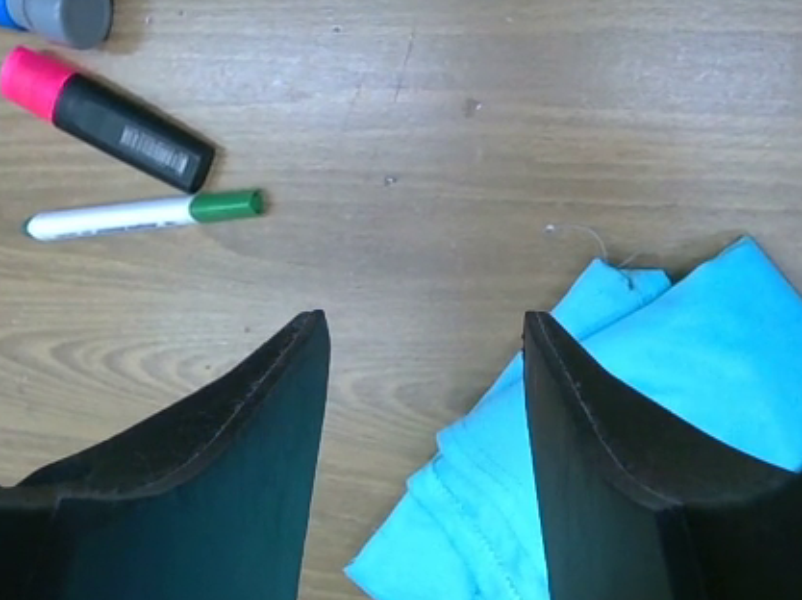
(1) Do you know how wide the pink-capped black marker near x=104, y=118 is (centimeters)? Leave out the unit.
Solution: 2.7
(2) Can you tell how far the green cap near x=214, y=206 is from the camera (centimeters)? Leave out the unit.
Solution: 33.2
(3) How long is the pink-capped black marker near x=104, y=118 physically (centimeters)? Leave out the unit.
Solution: 10.7
